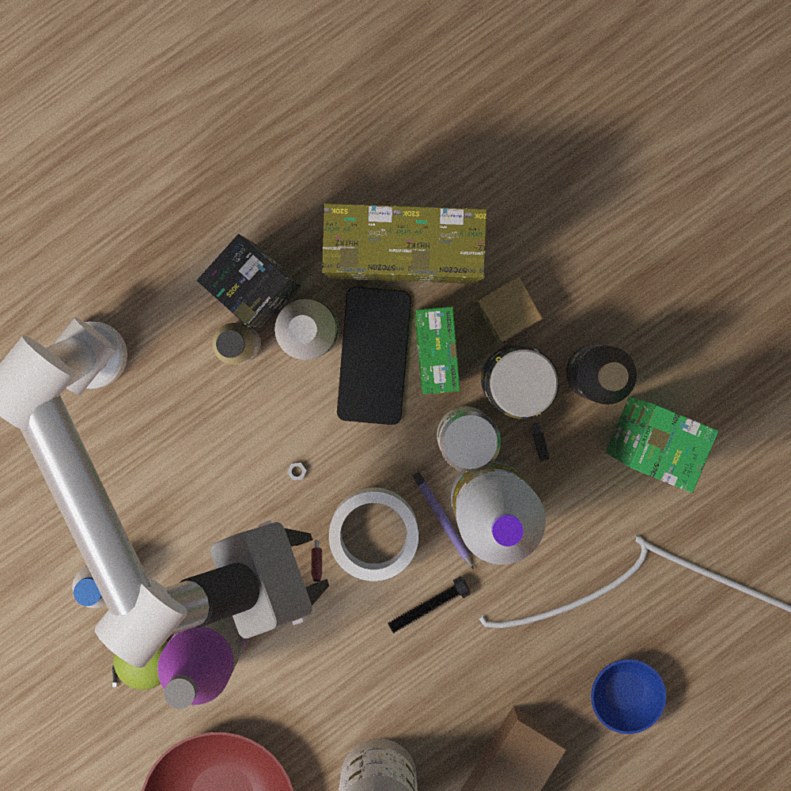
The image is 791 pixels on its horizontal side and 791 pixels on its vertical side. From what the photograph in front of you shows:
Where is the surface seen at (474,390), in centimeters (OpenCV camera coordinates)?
(9.1, -0.6, 186.7)

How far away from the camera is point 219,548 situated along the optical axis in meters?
1.61

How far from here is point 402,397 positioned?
186.0 cm

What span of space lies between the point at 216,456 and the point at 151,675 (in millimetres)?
258

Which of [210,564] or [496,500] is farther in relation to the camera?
[210,564]

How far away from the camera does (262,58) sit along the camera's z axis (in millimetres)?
1851

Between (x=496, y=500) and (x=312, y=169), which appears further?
(x=312, y=169)

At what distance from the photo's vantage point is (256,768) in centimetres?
187.5

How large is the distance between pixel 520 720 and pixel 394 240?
0.57 metres

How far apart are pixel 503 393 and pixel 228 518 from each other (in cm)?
37.0

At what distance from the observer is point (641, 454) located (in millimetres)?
1673

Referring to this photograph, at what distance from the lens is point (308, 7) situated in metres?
1.85

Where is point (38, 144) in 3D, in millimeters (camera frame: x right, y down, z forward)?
(-408, -287, 1855)

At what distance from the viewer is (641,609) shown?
1.88 metres

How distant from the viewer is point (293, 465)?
186.0 centimetres

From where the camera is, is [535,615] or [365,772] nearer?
[365,772]

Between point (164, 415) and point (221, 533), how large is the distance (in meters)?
0.15
